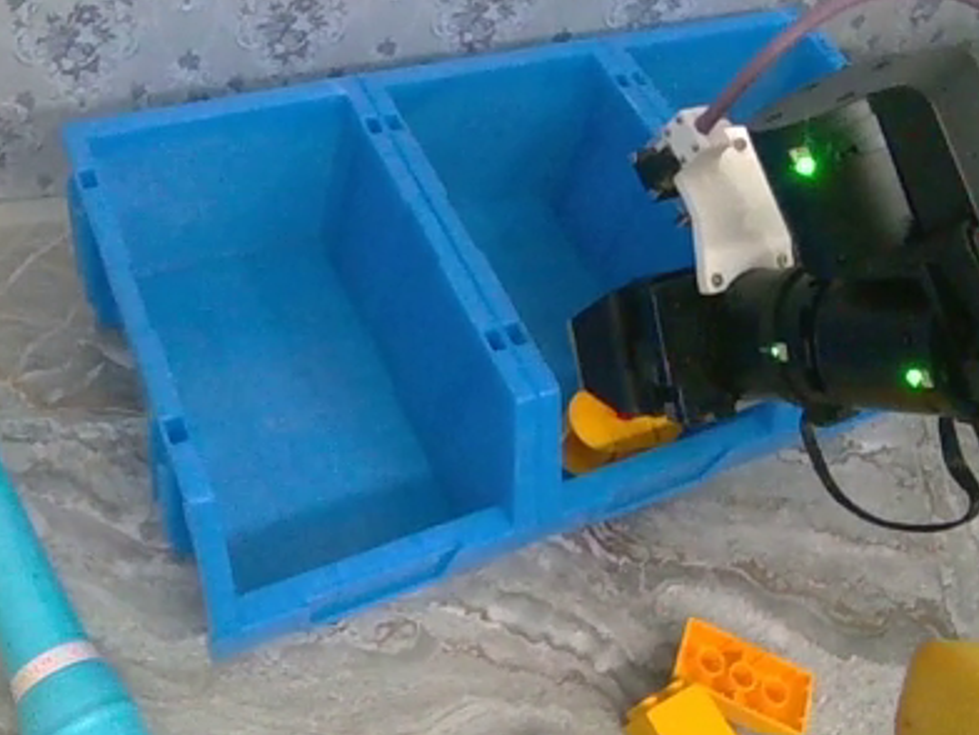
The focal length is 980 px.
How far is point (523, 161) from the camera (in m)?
0.595
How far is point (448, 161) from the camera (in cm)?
57.7
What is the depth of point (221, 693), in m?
0.433
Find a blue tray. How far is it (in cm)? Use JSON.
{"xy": [345, 268], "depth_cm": 56.3}
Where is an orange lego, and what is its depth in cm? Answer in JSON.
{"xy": [762, 693], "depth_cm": 45.2}
